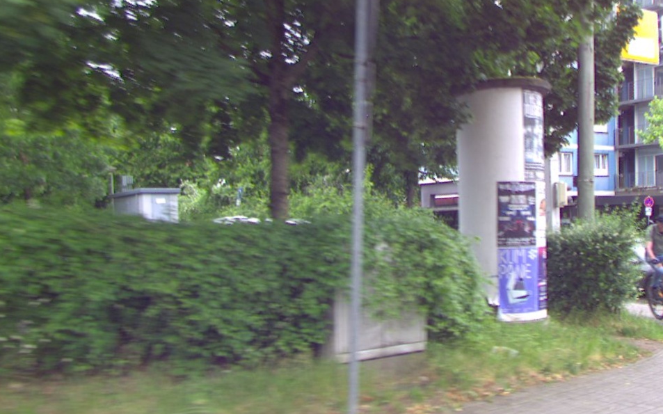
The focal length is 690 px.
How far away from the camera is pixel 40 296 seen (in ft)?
18.3

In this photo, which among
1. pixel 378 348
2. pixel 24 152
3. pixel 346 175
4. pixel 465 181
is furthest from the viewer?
pixel 24 152

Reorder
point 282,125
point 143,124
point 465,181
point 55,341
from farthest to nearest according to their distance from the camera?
1. point 143,124
2. point 465,181
3. point 282,125
4. point 55,341

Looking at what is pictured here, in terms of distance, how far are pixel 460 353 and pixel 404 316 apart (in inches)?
28.3

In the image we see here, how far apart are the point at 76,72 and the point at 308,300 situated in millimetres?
3797

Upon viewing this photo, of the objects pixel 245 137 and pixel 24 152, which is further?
pixel 24 152

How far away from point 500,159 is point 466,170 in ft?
1.75

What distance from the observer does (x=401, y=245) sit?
22.1 ft

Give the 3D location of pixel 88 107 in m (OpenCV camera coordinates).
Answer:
(-2.93, -1.15, 8.60)

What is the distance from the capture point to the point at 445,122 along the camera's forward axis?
8962 mm

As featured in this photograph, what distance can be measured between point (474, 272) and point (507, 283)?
1669 mm

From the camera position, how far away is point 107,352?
6.56 metres

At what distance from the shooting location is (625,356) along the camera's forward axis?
26.4ft

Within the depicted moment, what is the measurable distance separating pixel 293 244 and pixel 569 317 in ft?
19.3

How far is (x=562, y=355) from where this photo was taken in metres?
7.42

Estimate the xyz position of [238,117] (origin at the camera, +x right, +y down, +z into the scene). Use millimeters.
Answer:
(-1320, -1226, 10042)

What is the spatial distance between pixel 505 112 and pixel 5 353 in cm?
645

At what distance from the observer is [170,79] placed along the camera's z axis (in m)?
5.57

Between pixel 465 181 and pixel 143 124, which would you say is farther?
pixel 143 124

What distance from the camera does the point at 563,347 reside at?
785 centimetres

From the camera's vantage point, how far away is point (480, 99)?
9202 mm

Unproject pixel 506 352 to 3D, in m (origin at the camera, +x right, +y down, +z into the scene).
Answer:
(1.82, 1.45, 6.98)

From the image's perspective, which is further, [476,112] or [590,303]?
[590,303]
